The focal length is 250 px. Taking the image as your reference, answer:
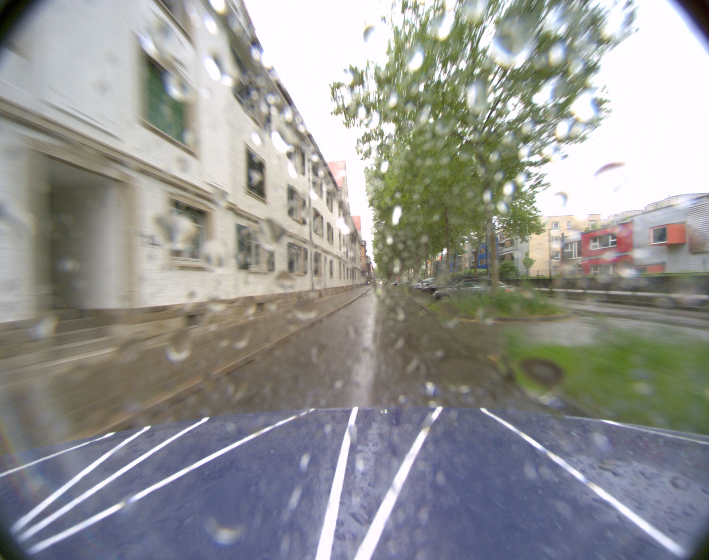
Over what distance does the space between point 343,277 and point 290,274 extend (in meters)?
15.2

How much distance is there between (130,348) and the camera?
4.88 metres

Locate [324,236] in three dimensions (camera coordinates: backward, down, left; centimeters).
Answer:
(-1955, -364, 243)

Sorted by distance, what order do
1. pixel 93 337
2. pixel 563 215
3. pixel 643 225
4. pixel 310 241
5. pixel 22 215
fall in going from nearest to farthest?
1. pixel 22 215
2. pixel 93 337
3. pixel 310 241
4. pixel 643 225
5. pixel 563 215

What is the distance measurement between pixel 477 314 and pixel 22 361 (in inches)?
425

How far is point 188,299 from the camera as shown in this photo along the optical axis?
632cm

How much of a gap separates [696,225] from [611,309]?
66.9 feet

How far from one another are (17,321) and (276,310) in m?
7.59

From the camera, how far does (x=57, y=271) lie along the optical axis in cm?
516

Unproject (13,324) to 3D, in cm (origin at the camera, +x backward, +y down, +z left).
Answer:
(-350, 58, 481)

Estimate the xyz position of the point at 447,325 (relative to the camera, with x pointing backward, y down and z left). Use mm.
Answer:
(-8832, 1519, -3265)

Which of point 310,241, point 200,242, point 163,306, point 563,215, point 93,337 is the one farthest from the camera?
point 563,215

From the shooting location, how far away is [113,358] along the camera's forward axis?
4.67 metres

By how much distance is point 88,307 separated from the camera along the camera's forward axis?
197 inches

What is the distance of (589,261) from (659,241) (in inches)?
391

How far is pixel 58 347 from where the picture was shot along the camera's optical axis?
14.0ft

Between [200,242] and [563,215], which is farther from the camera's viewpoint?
[563,215]

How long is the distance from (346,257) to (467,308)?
22.3 meters

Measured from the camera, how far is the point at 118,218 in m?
4.82

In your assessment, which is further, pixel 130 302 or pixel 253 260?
pixel 253 260

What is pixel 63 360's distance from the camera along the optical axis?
162 inches

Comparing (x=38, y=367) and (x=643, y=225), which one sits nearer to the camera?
(x=38, y=367)

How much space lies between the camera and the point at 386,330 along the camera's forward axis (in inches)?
325
